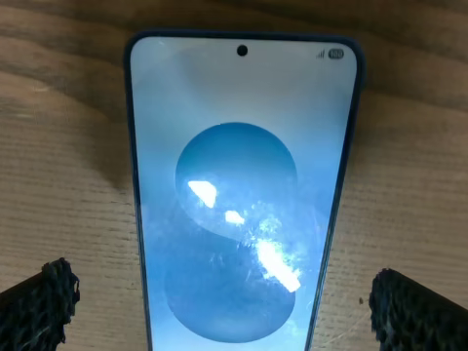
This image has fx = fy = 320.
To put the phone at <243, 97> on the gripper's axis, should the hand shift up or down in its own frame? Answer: up
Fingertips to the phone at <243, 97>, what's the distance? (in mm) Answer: 60
